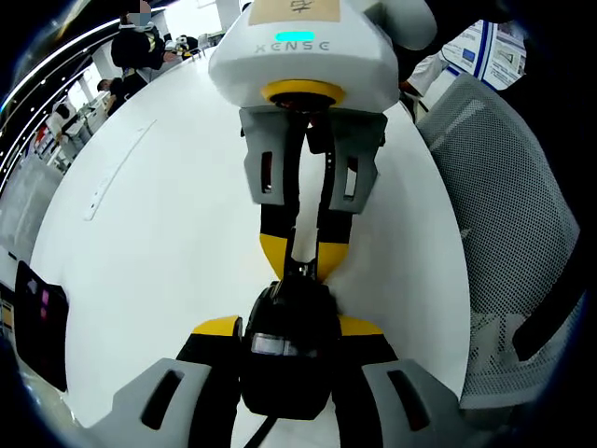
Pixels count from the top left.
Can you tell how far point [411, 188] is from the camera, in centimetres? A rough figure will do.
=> 21 centimetres
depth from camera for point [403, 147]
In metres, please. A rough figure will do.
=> 0.25 metres
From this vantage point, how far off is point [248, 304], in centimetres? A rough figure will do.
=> 17 centimetres
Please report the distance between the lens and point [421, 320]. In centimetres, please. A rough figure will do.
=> 15 centimetres
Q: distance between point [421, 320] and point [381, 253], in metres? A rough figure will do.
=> 0.08 metres
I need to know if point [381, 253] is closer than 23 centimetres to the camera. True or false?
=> True
